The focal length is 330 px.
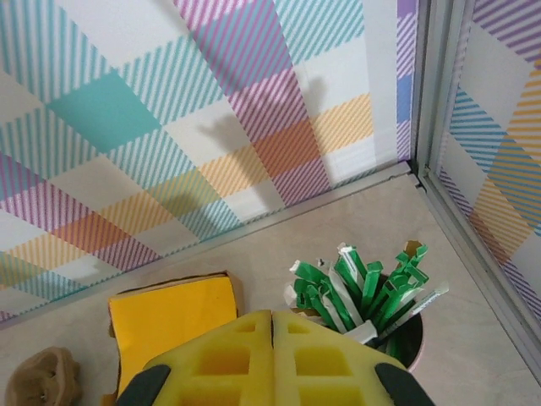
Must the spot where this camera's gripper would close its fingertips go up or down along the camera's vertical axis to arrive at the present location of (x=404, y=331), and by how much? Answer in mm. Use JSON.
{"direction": "down", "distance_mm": 92}

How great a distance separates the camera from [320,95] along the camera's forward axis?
43.4cm

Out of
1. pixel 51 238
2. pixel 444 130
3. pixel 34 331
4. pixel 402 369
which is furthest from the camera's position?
pixel 34 331

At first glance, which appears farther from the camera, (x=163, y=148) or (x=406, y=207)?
(x=406, y=207)

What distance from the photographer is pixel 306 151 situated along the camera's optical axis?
515 millimetres

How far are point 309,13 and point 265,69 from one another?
0.244ft

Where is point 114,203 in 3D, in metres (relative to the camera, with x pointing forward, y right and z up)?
(0.502, -0.230, 0.001)

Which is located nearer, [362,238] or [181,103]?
[181,103]

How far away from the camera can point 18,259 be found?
1.814ft

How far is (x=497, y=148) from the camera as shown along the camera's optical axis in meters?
0.396

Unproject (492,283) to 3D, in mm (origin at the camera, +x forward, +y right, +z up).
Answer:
(459, 315, -111)

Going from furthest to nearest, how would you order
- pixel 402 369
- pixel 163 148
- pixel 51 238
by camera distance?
pixel 51 238 > pixel 163 148 > pixel 402 369

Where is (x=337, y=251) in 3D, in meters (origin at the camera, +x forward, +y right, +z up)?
(0.530, 0.114, -0.076)

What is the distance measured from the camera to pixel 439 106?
1.504 ft

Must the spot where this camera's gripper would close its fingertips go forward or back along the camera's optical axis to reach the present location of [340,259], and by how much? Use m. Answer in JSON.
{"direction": "forward", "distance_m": 0.216}

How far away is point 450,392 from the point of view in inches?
15.69

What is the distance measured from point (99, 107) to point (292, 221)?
1.130 ft

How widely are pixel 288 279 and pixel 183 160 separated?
24.6 centimetres

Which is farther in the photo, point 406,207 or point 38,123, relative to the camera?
point 406,207

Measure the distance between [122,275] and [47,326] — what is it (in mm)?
169

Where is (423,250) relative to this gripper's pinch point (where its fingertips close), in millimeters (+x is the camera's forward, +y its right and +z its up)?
(186, 131, -4)

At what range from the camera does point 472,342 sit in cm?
41.6

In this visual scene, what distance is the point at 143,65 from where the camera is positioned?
344mm

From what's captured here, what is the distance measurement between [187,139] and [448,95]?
0.351 m

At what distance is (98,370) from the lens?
0.557m

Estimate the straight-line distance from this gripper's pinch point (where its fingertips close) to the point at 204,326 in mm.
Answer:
440

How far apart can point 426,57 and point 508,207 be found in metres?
0.216
